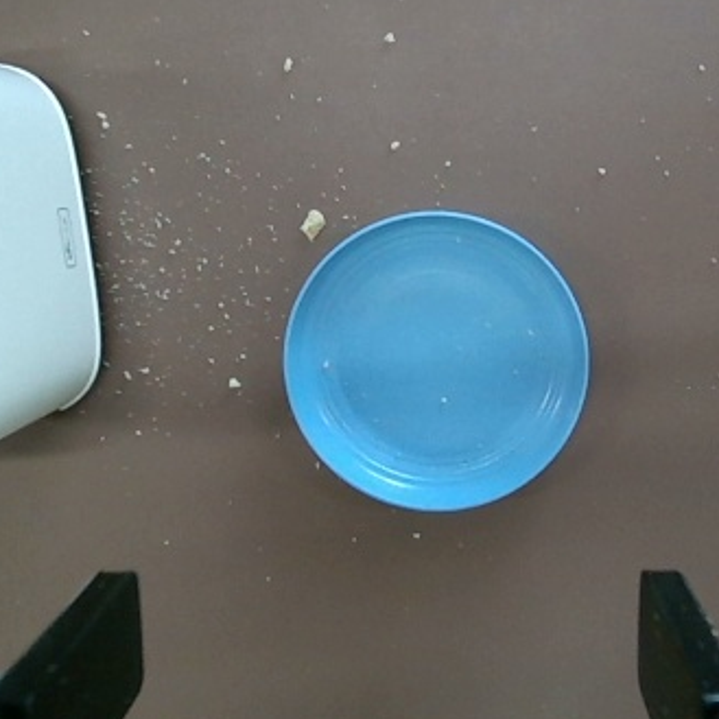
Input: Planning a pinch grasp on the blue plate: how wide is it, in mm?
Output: ~197 millimeters
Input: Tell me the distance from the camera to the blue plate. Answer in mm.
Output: ~565 millimeters
